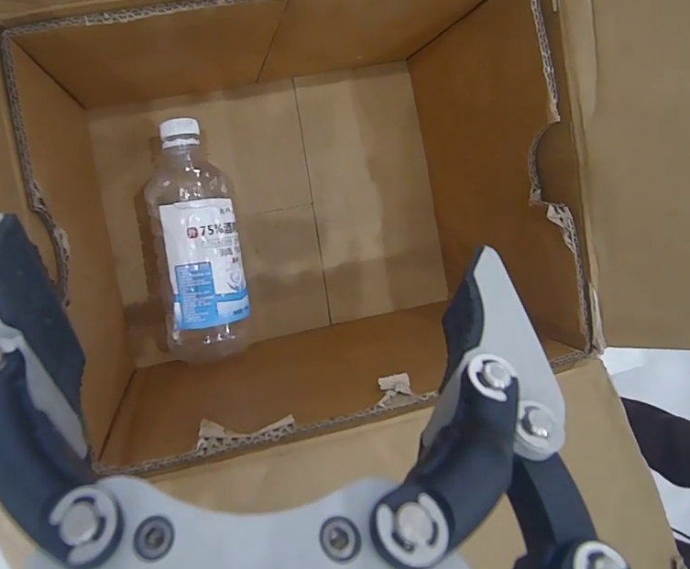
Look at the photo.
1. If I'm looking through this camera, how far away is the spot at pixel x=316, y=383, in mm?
approx. 297 millimeters
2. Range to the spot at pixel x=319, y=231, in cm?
approx. 39.2 centimeters
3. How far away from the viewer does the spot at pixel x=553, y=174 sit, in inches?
approx. 11.3 inches
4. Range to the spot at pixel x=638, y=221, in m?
approx. 0.268 meters
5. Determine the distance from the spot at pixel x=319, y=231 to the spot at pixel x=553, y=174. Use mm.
approx. 182 millimeters
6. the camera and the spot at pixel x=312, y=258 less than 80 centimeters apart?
yes
